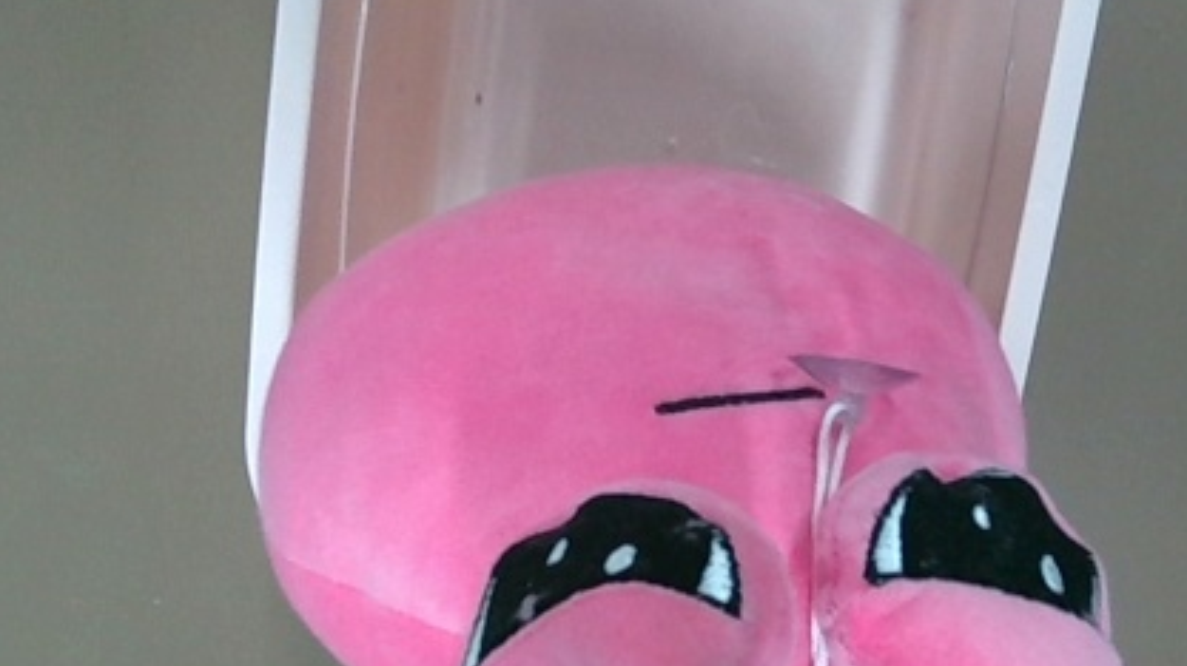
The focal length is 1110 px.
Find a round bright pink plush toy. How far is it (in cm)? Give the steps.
Pixel: (647, 451)
Opposite edges: (266, 526), (1023, 460)
Size in the image = sqrt((1023 - 266)**2 + (526 - 460)**2) = 760 px
True size ~ 15.6 cm
Distance from the camera = focal length * true size / size in the image = 1110 * 15.6 / 760 = 22.8 cm
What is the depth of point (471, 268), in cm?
23.9
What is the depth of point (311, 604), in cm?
22.6
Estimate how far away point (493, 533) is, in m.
0.21
